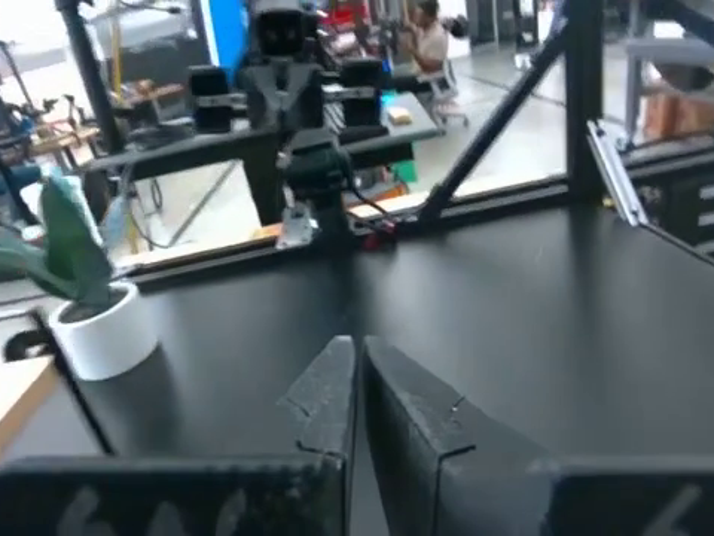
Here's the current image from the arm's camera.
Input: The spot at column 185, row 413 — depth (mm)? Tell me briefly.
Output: I'd say 432 mm.
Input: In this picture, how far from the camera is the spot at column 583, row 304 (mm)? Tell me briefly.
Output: Depth: 475 mm.
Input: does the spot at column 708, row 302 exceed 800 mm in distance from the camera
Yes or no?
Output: No
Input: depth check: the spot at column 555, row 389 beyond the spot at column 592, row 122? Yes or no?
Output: No
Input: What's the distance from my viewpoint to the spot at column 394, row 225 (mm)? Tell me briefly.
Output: Depth: 703 mm.
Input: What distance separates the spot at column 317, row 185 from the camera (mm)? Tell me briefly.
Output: 661 mm or so.
